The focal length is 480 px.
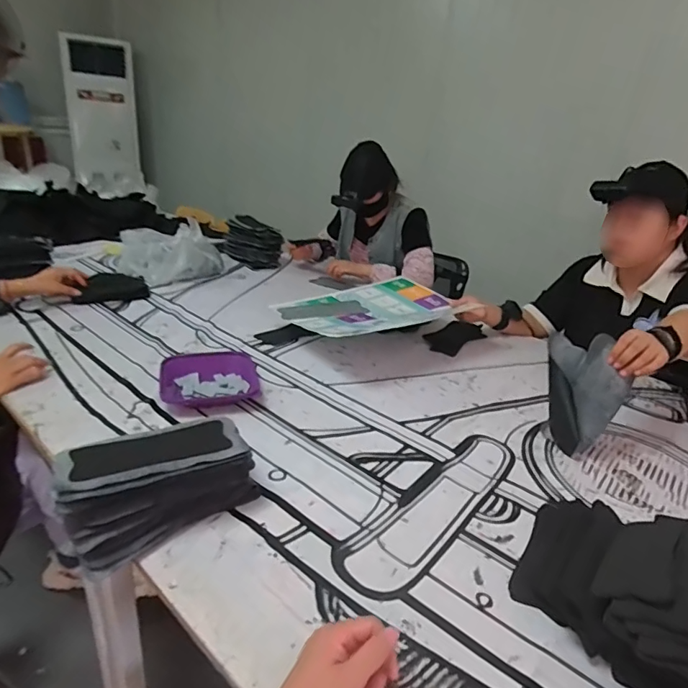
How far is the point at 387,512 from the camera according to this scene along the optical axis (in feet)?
2.378

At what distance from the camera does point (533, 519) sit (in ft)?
2.408

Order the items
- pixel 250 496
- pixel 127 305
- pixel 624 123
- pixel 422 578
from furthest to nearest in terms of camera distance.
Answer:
pixel 624 123 > pixel 127 305 > pixel 250 496 > pixel 422 578

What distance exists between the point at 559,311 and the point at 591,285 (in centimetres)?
12.4

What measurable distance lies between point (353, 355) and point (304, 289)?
23.94 inches

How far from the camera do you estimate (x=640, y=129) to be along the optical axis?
207.2 centimetres

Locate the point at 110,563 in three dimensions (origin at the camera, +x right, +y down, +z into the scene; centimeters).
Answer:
(-29.3, 27.5, 60.1)

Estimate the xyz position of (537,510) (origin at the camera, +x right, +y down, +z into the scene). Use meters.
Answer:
(0.304, 0.261, 0.751)

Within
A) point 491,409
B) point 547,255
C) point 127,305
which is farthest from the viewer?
point 547,255

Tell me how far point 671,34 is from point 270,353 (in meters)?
2.114

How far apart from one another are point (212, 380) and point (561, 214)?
1.973 m

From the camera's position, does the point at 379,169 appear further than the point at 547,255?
No

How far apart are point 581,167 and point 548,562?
212.4 cm

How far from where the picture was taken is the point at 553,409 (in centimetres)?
95.1

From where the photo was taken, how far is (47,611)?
140.0cm

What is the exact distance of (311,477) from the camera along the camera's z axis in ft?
2.571

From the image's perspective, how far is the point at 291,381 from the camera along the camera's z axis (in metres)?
1.070

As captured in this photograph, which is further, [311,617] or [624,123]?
[624,123]

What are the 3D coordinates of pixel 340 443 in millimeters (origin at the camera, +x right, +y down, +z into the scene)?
(-7, 184, 886)

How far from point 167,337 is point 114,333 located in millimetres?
152

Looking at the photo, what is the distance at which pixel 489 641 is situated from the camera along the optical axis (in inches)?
21.78

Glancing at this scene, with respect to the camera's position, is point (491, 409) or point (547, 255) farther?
point (547, 255)

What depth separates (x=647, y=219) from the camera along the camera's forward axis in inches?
50.22
